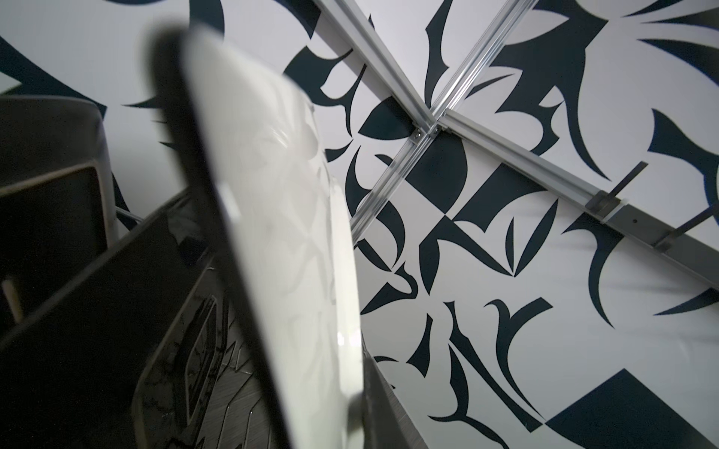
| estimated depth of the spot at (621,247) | 36.6 centimeters |
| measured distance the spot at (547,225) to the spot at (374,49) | 38.6 centimeters |
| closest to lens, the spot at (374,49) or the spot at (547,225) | The spot at (374,49) |
